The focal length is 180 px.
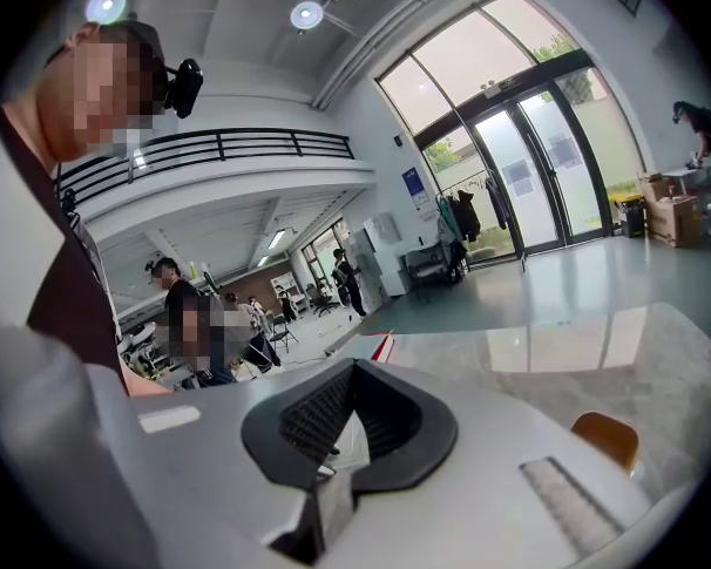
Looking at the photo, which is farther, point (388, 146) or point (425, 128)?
point (388, 146)

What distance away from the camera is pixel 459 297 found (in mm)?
2330

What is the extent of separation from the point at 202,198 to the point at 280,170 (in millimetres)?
1113

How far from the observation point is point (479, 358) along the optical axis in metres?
0.403

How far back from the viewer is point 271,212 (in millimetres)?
2899

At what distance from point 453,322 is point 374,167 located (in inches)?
125.79

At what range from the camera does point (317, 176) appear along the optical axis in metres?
2.470

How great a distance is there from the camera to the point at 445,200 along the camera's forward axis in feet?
8.198

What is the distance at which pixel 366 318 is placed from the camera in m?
3.411

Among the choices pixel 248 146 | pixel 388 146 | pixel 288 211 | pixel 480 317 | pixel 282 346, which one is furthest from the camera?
pixel 282 346

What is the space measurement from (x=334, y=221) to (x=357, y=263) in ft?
5.566

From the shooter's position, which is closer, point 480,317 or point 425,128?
point 480,317

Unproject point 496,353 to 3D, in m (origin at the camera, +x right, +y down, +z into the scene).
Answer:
(0.371, 0.190, 0.381)

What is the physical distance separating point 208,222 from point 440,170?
13.543 ft

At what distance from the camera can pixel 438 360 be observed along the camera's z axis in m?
0.476

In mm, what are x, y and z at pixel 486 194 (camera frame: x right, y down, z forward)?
(2141, -1444, 2268)

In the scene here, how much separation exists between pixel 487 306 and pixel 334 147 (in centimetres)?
390.0

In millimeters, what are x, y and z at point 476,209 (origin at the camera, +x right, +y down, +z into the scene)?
(2076, -1254, 2499)

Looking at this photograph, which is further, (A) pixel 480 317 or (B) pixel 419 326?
(B) pixel 419 326

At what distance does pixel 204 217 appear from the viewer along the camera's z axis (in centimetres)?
218.9

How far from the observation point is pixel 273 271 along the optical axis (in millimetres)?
5352

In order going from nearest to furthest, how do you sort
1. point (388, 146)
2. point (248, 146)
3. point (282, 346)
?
point (248, 146) < point (388, 146) < point (282, 346)

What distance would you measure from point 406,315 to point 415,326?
1.565 feet
